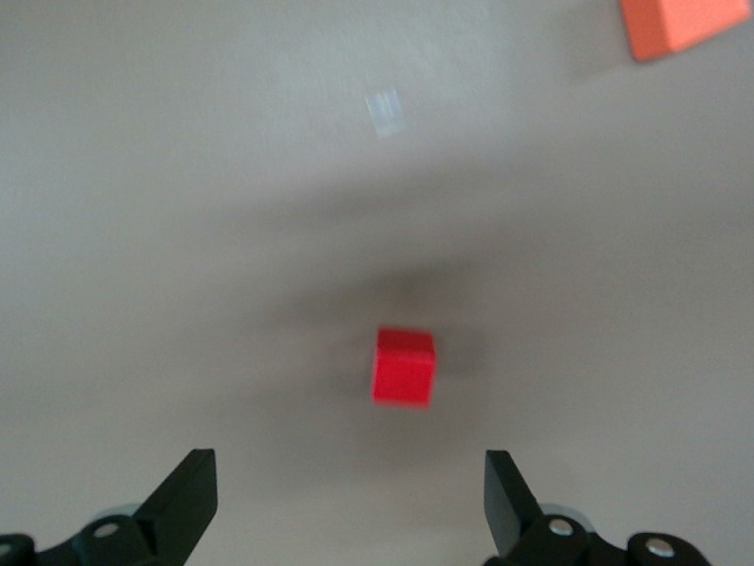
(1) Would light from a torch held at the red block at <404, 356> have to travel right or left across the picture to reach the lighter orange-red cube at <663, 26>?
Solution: Right.
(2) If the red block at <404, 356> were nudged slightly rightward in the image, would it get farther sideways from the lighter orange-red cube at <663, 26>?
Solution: No.
